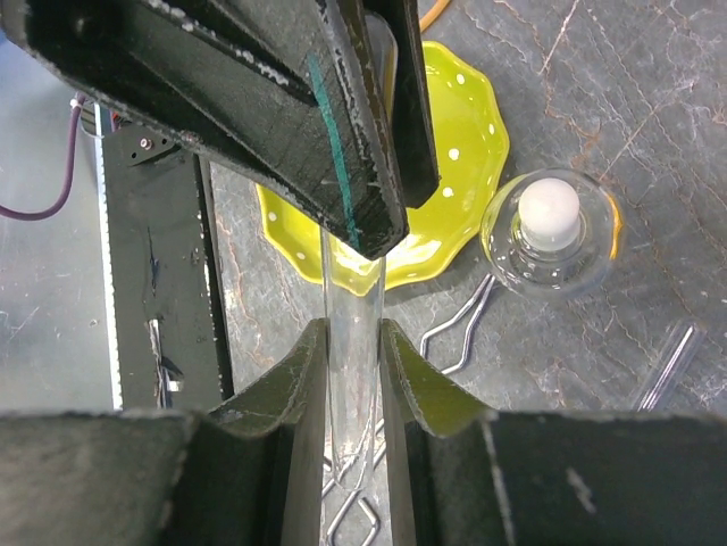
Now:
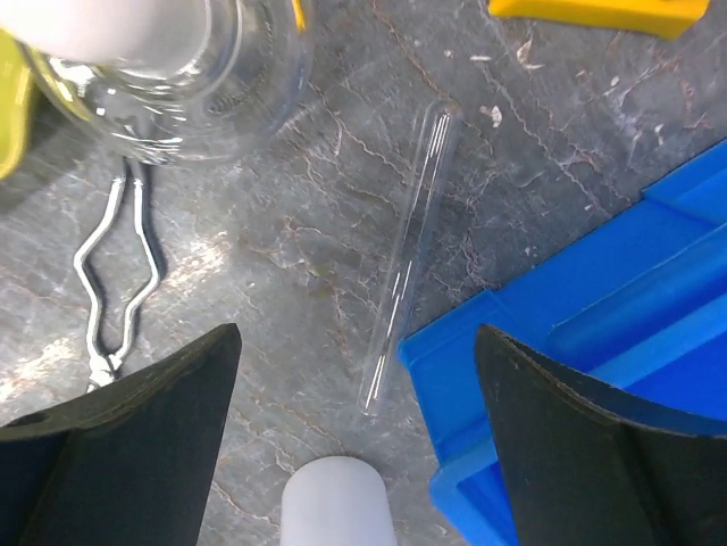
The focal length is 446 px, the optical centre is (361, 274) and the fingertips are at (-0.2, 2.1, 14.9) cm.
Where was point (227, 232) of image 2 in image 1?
[516, 353]
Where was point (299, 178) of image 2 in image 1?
[575, 336]
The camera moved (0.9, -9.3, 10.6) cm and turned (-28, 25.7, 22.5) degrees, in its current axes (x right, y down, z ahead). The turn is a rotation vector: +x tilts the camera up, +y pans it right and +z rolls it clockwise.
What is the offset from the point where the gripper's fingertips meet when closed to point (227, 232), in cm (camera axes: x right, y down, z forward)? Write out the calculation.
In image 1: (516, 353)
Lens distortion: small
With the camera's turn undone = (516, 353) rotated by (28, -25.7, -22.5) degrees = (288, 106)
Shift in y = 106 − 232 = -126 px
Pixels from centre = 106 − 274 = -168 px
Depth = (focal length × move down − pixels from centre × move ahead) ÷ shift = (446 × (-9.3) − (-168) × 10.6) ÷ (-126) = (-4147.8 − (-1780.8)) ÷ (-126) = -2367 ÷ (-126) = 18.8 cm
Right of the camera = (x − centre x) × depth ÷ focal length = (227 − 361) × 18.8 ÷ 446 = -5.6 cm
Down from the camera = (y − centre y) × depth ÷ focal length = (232 − 274) × 18.8 ÷ 446 = -1.8 cm
From the fingertips = (right, down, depth) − fingertips = (-5.6, -1.8, 18.8) − (-0.2, 2.1, 14.9) = (-5.4, -3.9, 3.9) cm
If I closed now, would that point be between the fingertips? no
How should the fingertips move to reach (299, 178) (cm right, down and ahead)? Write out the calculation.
In image 1: (575, 336)
Lens distortion: small
With the camera's turn undone = (575, 336) rotated by (28, -25.7, -22.5) degrees = (333, 69)
Shift in y = 69 − 178 = -109 px
Pixels from centre = 69 − 274 = -205 px
Depth = (focal length × move down − pixels from centre × move ahead) ÷ shift = (446 × (-9.3) − (-205) × 10.6) ÷ (-109) = (-4147.8 − (-2173)) ÷ (-109) = -1974.8 ÷ (-109) = 18.1 cm
Right of the camera = (x − centre x) × depth ÷ focal length = (299 − 361) × 18.1 ÷ 446 = -2.5 cm
Down from the camera = (y − centre y) × depth ÷ focal length = (178 − 274) × 18.1 ÷ 446 = -3.9 cm
From the fingertips = (right, down, depth) − fingertips = (-2.5, -3.9, 18.1) − (-0.2, 2.1, 14.9) = (-2.3, -6.0, 3.2) cm
If I closed now, would that point be between the fingertips? no
